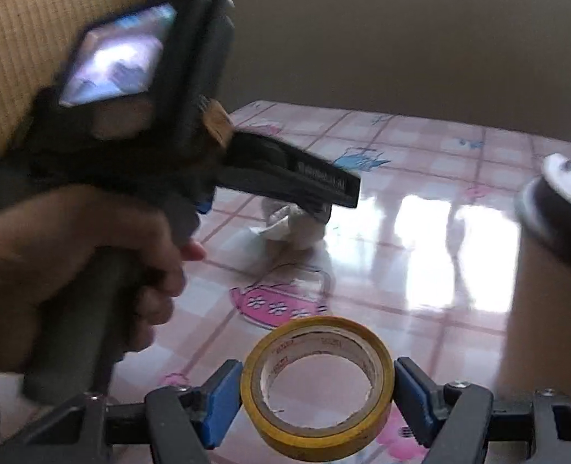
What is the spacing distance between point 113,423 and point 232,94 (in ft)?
4.22

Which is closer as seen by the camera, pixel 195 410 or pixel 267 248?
pixel 195 410

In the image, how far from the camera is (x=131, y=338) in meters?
0.17

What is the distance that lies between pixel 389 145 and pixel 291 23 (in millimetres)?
797

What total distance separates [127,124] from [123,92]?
0.01 m

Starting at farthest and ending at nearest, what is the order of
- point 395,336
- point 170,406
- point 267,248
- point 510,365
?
point 267,248 > point 395,336 > point 510,365 > point 170,406

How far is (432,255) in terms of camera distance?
0.939ft

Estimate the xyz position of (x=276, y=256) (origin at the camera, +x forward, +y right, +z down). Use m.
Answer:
(0.305, -0.006, 0.018)

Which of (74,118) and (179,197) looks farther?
(179,197)

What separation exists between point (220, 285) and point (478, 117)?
0.99 m

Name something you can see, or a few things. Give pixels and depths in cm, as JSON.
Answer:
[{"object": "yellow tape roll", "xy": [318, 387], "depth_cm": 20.5}]

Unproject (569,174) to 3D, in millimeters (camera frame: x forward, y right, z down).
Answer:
(125, 105, -24)

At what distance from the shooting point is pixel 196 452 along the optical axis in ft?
0.21

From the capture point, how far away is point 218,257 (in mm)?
312

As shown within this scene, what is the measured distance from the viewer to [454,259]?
0.28 metres

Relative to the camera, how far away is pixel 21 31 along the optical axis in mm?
715

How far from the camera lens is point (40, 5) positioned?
0.74 m

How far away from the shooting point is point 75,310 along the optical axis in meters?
0.15
